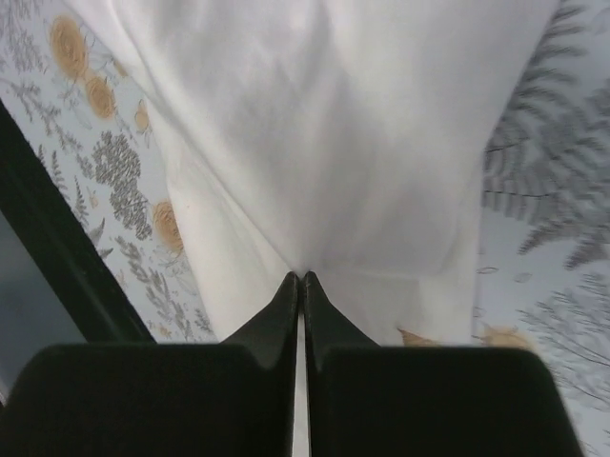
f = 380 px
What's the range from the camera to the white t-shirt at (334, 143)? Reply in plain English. The white t-shirt at (334, 143) is at a depth of 15.5 cm.
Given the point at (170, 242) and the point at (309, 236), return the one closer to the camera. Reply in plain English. Of the point at (170, 242) and the point at (309, 236), the one in front from the camera's view is the point at (309, 236).
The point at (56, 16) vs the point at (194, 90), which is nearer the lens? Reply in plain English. The nearer to the camera, of the point at (56, 16) and the point at (194, 90), is the point at (194, 90).
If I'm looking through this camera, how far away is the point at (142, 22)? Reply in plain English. The range from the camera to the point at (142, 22) is 17.5 cm.
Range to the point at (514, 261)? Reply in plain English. The point at (514, 261) sits 17.2 cm from the camera.
